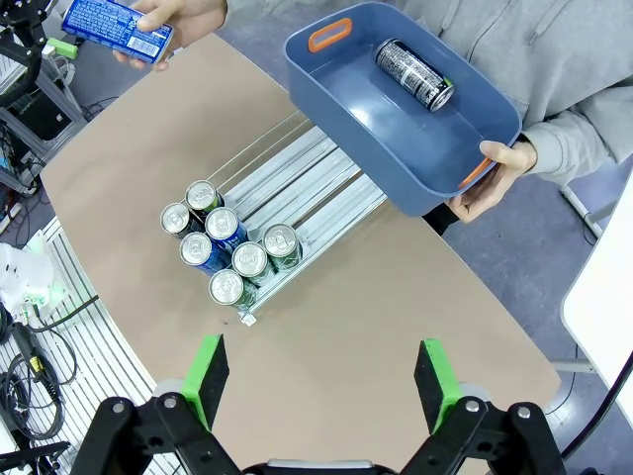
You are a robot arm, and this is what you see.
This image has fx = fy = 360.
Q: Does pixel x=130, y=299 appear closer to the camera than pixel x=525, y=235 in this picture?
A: Yes.
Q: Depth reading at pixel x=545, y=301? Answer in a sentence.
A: The camera is separated from pixel x=545, y=301 by 153.5 centimeters.
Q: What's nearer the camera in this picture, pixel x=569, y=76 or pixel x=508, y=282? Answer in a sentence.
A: Checking pixel x=569, y=76 against pixel x=508, y=282, the one with less depth is pixel x=569, y=76.
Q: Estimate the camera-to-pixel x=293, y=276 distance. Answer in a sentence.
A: The distance from the camera to pixel x=293, y=276 is 64.0 centimeters.
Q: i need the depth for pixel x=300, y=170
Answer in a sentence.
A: The range from the camera to pixel x=300, y=170 is 69.0 centimeters.
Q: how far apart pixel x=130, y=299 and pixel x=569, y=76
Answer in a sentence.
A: distance from pixel x=130, y=299 to pixel x=569, y=76 is roughly 85.3 centimeters
